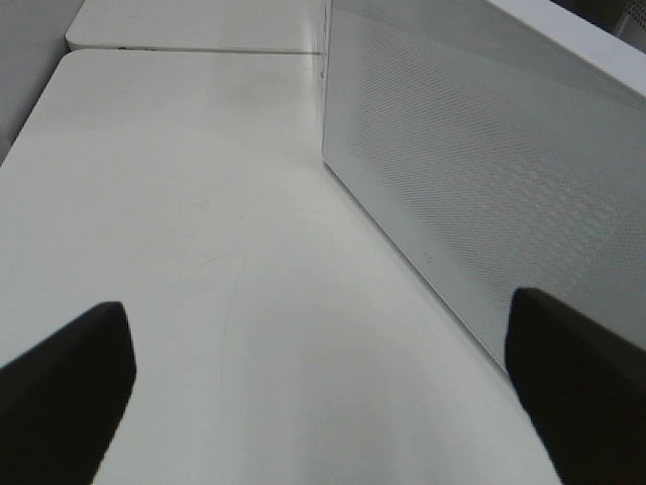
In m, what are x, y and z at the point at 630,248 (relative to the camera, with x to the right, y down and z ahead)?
(0.157, 0.014, 0.255)

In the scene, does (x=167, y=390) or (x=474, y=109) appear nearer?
(x=474, y=109)

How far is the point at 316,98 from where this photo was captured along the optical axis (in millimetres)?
641

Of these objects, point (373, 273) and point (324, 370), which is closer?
point (324, 370)

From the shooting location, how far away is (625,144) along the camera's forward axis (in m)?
0.237

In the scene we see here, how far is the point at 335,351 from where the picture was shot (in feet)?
1.333

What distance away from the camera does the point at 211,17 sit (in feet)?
2.512

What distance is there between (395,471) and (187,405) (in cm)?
15.7

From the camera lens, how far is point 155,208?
0.503m

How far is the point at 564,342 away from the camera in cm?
9.7

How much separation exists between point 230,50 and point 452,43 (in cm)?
46.5

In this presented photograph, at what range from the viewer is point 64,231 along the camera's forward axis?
47.9 cm

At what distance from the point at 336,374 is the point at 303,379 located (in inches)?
1.04

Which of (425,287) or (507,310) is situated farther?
(425,287)

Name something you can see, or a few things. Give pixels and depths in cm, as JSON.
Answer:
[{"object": "microwave door", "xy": [485, 173], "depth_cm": 33.1}]

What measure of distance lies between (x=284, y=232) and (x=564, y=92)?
0.292 metres

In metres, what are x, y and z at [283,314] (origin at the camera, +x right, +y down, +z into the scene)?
(-0.032, 0.081, 0.426)

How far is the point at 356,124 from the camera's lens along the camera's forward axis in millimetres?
455
